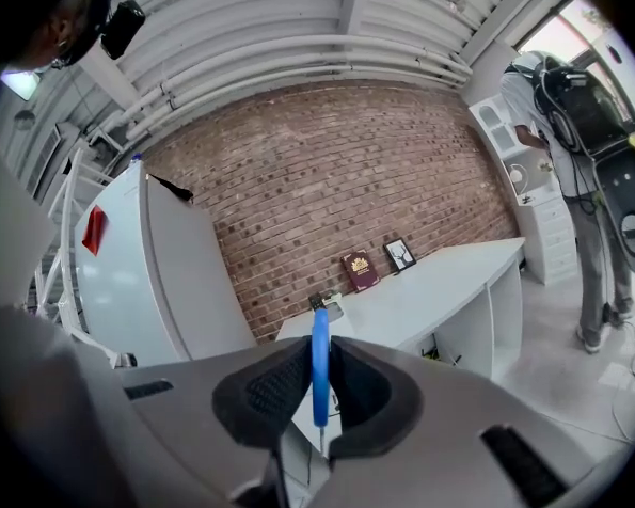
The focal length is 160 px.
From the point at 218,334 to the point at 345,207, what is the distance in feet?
3.183

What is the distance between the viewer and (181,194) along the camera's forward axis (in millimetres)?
592

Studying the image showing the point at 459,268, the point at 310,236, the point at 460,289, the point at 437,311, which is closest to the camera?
the point at 437,311

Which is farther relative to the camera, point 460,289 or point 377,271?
point 377,271

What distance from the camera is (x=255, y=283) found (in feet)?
3.068

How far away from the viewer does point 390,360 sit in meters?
0.065

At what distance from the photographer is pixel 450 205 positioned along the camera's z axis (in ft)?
3.648

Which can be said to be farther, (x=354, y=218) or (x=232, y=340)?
(x=354, y=218)

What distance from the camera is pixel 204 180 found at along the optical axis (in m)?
0.965

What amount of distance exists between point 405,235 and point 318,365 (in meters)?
1.151

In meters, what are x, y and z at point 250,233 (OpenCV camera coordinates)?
(-0.418, -0.130, 0.959)

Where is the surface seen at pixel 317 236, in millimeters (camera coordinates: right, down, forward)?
(0, -109, 991)

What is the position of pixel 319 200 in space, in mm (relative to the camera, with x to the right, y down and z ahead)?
(13, -349, 1014)

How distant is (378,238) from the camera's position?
3.356ft

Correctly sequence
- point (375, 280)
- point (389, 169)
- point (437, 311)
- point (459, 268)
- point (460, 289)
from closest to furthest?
1. point (437, 311)
2. point (460, 289)
3. point (459, 268)
4. point (375, 280)
5. point (389, 169)

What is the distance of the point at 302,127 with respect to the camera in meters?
1.061

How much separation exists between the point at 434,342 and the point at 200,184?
2021 mm

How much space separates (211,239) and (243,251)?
0.204 metres

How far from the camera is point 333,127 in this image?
108.2 cm

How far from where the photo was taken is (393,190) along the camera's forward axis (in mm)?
1068

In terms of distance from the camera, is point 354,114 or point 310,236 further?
point 354,114

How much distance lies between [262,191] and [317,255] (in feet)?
1.814

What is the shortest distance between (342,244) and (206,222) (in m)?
0.813
